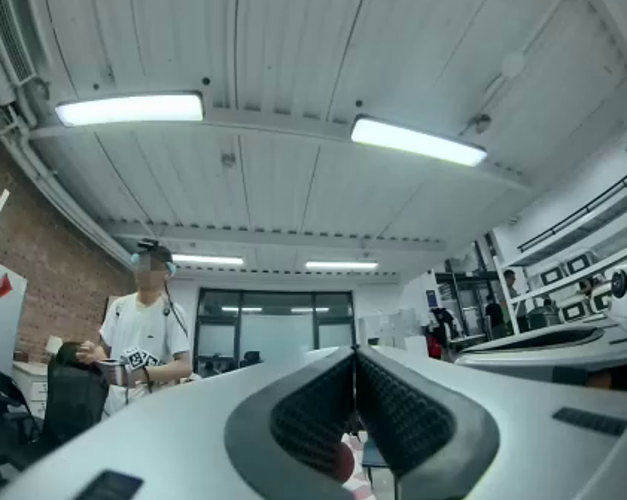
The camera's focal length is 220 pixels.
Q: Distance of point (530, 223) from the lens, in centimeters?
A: Estimated at 534.1 cm.
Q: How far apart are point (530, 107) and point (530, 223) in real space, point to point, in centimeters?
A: I'd say 665.0 cm.
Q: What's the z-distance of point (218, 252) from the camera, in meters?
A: Looks like 4.176 m.
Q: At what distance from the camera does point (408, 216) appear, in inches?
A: Its depth is about 121.3 in.
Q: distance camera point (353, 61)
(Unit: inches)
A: About 49.2 in.
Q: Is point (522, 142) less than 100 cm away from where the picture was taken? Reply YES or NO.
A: NO.
